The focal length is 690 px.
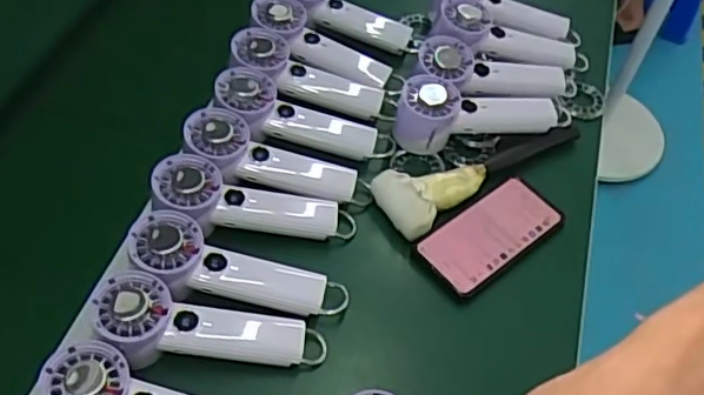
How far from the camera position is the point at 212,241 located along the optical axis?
62.7 centimetres

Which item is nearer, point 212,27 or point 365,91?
point 365,91

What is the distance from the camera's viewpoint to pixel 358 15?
841mm

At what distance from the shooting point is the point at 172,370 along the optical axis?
1.884ft

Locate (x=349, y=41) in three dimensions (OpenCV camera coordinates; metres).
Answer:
(-0.003, -0.184, 0.820)

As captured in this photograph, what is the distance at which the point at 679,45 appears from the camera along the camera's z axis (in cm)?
230.6

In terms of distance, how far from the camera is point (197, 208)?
61.9 cm

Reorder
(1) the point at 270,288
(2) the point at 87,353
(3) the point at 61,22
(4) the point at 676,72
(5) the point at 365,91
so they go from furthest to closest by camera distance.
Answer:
(4) the point at 676,72 > (3) the point at 61,22 > (5) the point at 365,91 > (1) the point at 270,288 > (2) the point at 87,353

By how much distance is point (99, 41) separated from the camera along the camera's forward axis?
132.6 cm

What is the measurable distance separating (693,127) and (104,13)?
1697mm

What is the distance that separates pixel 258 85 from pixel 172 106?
781 millimetres

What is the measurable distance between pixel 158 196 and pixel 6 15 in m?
0.783

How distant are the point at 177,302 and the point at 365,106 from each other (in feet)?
1.028

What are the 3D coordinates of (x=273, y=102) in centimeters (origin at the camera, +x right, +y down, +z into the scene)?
(-8.1, -9.9, 72.1)

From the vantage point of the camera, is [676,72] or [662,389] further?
[676,72]

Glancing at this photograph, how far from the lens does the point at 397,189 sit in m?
0.681

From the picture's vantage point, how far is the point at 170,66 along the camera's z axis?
54.98 inches

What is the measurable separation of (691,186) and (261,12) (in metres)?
1.687

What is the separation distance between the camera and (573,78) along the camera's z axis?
2.787 feet

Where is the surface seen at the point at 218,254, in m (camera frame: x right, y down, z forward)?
(-0.118, 0.050, 0.613)

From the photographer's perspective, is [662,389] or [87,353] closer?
[662,389]

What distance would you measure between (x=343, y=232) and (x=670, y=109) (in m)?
1.718

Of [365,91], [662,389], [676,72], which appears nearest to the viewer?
[662,389]
